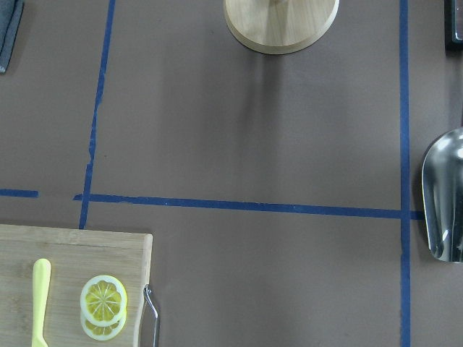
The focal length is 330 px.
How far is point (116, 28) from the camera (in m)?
0.483
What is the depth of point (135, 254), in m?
0.411
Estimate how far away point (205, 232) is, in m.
0.419
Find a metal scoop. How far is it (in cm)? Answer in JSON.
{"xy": [442, 196], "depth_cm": 36.2}
